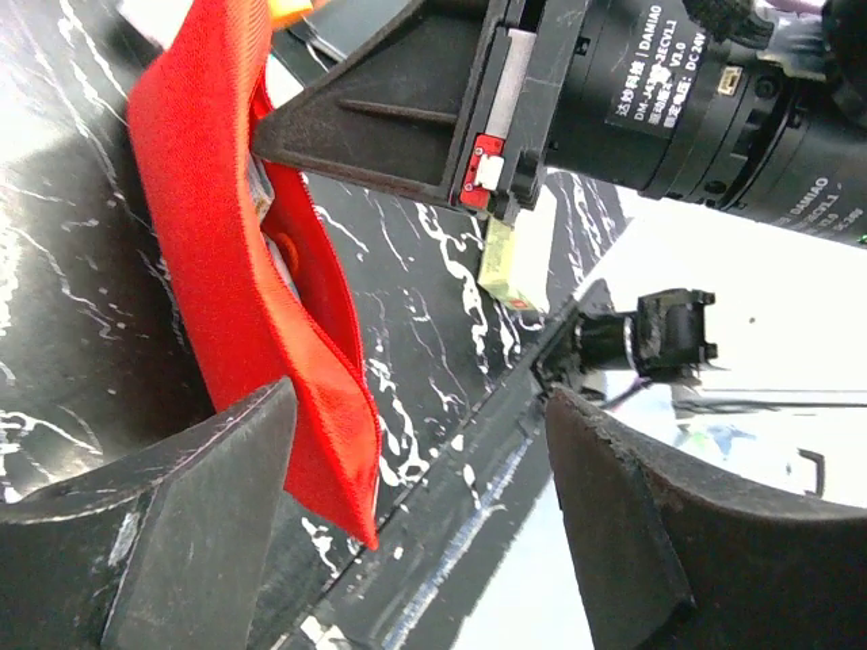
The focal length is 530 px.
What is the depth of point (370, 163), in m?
0.173
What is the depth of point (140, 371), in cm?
24.0
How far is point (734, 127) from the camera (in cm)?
13.9
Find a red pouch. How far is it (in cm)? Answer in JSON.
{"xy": [197, 100], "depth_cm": 17.0}
